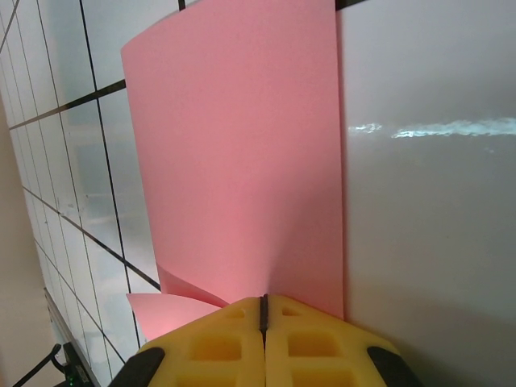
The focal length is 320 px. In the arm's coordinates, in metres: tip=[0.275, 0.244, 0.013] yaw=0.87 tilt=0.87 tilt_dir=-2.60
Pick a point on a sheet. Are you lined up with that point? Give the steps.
Sheet: at (243, 161)
Spot straight below the gripper: (273, 309)
Offset right in the image: about -0.009 m
Offset up in the image: about 0.043 m
Image right, in the arm's axes = (cos(yaw), sin(yaw)) = (cos(0.87), sin(0.87)) = (0.645, 0.764)
Image up, in the arm's axes = (-sin(yaw), cos(yaw)) = (-0.764, 0.645)
Move = offset right * image right + offset up * image up = -0.009 * (0.645, 0.764) + 0.043 * (-0.764, 0.645) = (-0.039, 0.021) m
New position = tip + move = (0.275, 0.244) + (-0.039, 0.021) = (0.236, 0.265) m
Length of the move = sqrt((-0.039)^2 + 0.021^2) = 0.044 m
Lined up (within 0.02 m)? 0.044 >= 0.02, so no
